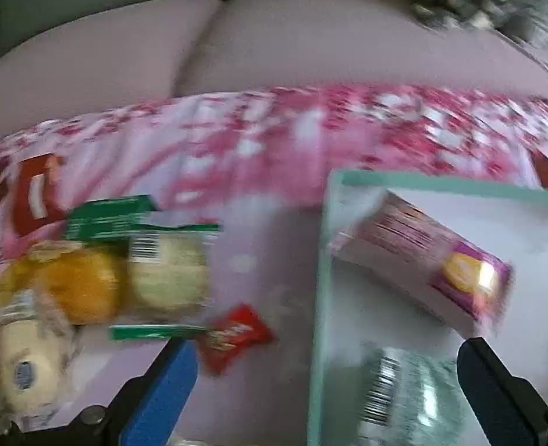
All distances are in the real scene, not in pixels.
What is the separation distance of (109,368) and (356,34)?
19.04 inches

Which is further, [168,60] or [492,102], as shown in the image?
[168,60]

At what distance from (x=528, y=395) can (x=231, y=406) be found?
0.15 meters

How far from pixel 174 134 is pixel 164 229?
140 mm

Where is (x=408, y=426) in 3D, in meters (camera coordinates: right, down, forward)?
(0.057, 0.090, 0.131)

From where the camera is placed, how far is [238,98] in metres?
0.37

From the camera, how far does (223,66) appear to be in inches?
17.19

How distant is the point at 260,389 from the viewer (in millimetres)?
179

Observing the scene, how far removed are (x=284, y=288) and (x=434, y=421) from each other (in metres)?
0.12

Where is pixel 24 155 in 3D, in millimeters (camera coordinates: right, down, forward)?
(-297, -82, 340)

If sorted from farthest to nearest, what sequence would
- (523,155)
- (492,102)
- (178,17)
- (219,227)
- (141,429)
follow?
(178,17) > (492,102) > (523,155) > (219,227) > (141,429)

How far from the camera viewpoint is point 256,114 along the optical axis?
0.34 meters

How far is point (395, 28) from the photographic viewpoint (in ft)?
1.46

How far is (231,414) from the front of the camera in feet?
0.56

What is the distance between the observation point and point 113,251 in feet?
0.71

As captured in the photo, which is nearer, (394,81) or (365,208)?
(365,208)

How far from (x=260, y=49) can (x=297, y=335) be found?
38.7 centimetres

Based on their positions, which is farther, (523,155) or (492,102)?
(492,102)

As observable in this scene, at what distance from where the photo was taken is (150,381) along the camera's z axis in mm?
85

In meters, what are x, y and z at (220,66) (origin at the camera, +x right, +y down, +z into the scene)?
(-0.075, -0.207, 0.440)

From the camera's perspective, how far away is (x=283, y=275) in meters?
0.22

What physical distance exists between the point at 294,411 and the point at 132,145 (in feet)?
0.90

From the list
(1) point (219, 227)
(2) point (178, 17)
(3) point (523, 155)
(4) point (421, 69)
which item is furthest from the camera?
(2) point (178, 17)
